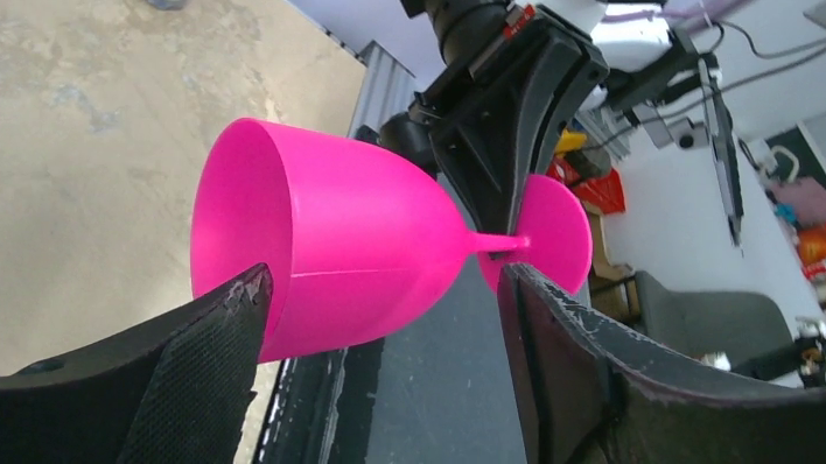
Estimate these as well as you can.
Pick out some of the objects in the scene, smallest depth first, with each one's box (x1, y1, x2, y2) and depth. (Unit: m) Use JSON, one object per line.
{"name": "gray chair", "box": [634, 272, 792, 365], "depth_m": 2.081}
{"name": "cardboard box", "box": [583, 203, 631, 281], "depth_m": 2.611}

